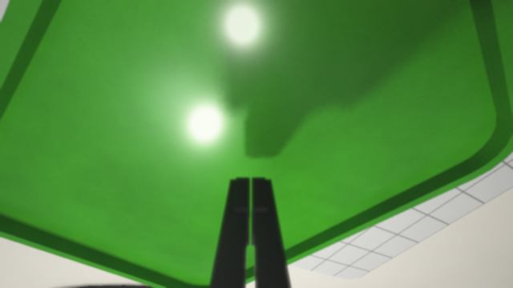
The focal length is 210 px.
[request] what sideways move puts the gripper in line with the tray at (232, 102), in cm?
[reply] Left: 0.7 cm
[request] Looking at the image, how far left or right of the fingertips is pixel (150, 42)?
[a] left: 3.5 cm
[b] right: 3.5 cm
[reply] [a]
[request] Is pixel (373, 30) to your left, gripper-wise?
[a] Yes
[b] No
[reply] [b]
